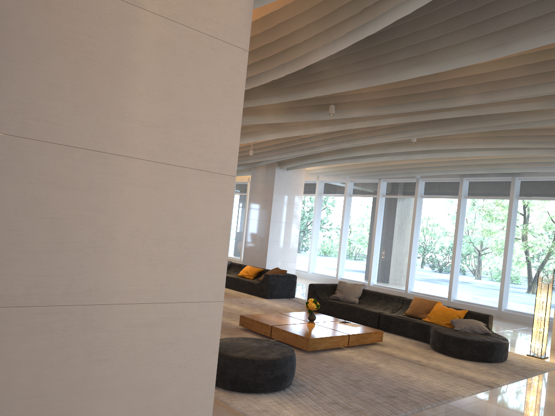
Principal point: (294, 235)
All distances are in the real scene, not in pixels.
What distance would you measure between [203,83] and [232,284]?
1007 cm

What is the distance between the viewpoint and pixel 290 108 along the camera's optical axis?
8.00 metres

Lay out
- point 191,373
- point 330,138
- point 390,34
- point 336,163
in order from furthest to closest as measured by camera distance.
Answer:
point 336,163, point 330,138, point 390,34, point 191,373

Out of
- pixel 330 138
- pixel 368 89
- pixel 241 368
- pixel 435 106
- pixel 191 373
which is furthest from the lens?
pixel 330 138

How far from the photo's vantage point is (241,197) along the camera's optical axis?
20686 millimetres

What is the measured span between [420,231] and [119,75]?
12738mm

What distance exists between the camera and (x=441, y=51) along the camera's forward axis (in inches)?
199

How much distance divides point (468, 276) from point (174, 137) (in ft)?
38.9

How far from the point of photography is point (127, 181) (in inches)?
79.8

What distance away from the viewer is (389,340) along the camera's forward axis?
7861mm

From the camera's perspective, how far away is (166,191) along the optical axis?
2149mm

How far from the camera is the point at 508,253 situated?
465 inches

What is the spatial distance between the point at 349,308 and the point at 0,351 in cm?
776

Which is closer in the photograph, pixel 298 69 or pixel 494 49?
pixel 494 49

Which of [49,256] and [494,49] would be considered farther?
[494,49]

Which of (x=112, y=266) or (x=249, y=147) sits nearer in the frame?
(x=112, y=266)

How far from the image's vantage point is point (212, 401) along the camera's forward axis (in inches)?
94.3

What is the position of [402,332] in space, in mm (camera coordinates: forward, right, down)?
(8272, 1864, 1663)

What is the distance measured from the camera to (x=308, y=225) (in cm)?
1744

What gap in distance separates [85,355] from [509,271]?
11709 millimetres

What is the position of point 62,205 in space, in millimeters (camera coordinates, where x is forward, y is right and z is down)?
(1865, -899, -119)

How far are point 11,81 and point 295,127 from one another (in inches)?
309

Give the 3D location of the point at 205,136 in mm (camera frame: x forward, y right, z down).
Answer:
(2261, -416, -466)
